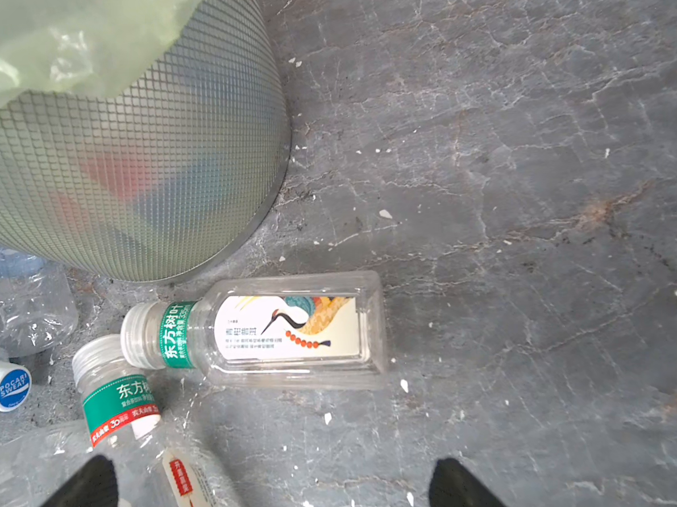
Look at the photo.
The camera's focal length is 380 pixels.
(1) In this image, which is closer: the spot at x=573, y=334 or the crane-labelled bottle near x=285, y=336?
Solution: crane-labelled bottle near x=285, y=336
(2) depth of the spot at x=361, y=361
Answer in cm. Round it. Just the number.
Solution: 19
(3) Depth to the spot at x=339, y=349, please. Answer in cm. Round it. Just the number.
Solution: 19
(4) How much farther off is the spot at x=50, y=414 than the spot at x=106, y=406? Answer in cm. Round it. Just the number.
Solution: 5
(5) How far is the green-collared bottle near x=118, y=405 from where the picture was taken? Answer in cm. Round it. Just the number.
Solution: 21
